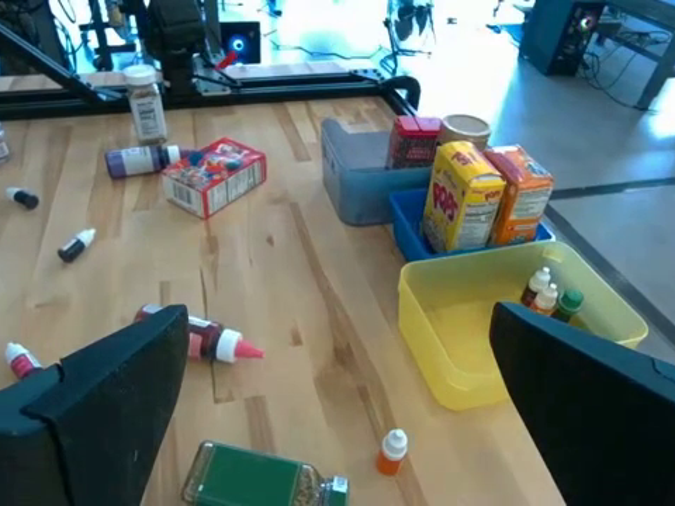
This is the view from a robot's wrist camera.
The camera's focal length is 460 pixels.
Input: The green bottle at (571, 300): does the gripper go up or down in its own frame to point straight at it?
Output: down
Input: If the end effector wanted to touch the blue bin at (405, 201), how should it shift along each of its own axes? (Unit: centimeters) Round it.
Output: right: 10cm, down: 8cm and forward: 42cm
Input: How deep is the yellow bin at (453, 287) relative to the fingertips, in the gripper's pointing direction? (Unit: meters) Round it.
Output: 0.32m
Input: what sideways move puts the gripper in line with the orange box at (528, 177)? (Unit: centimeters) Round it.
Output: right: 20cm
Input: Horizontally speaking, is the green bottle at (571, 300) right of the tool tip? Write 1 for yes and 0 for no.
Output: 1
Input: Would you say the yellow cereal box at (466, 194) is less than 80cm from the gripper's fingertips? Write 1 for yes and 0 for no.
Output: 1
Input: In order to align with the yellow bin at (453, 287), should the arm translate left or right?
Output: right
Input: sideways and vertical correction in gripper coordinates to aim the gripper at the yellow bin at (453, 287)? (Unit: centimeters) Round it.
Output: right: 13cm and down: 14cm
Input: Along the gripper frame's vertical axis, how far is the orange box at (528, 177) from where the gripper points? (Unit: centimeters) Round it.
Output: down: 3cm
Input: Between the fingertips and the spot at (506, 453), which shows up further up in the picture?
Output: the fingertips
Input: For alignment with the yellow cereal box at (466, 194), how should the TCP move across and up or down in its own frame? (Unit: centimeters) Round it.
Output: right: 14cm and down: 5cm
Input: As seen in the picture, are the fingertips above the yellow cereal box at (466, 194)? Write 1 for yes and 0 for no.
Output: 0
